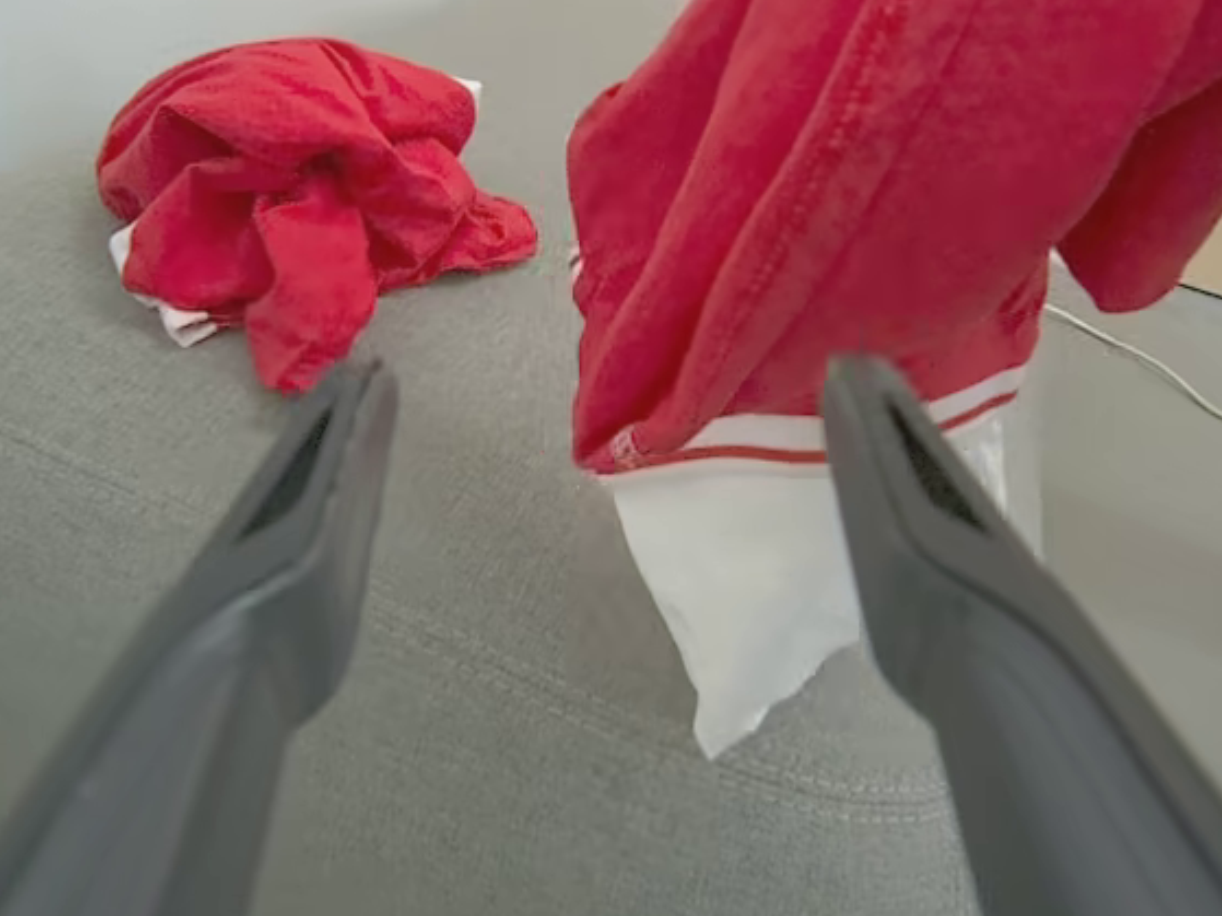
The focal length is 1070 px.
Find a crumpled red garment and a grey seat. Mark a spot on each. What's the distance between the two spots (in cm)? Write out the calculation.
Crumpled red garment: at (287, 169), depth ≈ 43.5 cm
Grey seat: at (55, 409), depth ≈ 40.8 cm
Gap in the image plane ≈ 12.6 cm
Depth gap = 43.5 - 40.8 = 2.7 cm
Straight-line distance = √(gap in the image plane² + depth gap²) = √(12.6² + 2.7²) = 12.9 cm
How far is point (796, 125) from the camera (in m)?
0.216
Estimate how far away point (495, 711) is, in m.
0.355
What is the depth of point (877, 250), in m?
0.217
